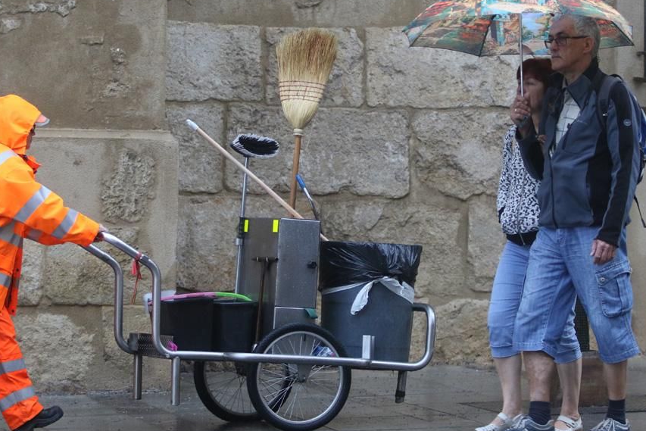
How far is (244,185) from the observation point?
13.8 m

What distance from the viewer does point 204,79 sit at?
56.2ft

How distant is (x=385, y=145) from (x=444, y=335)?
1315mm

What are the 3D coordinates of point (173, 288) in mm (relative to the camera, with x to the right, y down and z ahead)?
(-832, 410, 14992)

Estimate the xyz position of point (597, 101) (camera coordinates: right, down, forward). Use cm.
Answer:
(122, -51, 1195)

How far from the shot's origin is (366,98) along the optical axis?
17657 mm

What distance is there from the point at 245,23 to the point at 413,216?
5.59 feet

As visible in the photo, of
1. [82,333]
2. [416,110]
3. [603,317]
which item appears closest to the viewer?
[603,317]

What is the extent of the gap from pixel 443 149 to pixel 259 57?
1456 mm

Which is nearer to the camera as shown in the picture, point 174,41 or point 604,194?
point 604,194

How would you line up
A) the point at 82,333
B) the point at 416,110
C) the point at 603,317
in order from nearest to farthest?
the point at 603,317 < the point at 82,333 < the point at 416,110

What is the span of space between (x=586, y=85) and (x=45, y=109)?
3.87 m

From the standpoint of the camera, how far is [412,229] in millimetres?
17765

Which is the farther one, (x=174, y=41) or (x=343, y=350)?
(x=174, y=41)

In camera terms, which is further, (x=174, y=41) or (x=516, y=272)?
(x=174, y=41)

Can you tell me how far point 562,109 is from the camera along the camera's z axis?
1223 centimetres

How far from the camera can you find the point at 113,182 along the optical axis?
14.9 m

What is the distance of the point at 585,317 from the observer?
47.5ft

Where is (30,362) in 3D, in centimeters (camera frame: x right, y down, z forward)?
(-160, 80, 1467)

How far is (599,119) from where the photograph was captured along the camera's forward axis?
1192 centimetres

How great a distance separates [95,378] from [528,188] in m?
3.37

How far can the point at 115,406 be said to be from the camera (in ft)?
46.8

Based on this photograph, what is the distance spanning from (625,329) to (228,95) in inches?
225
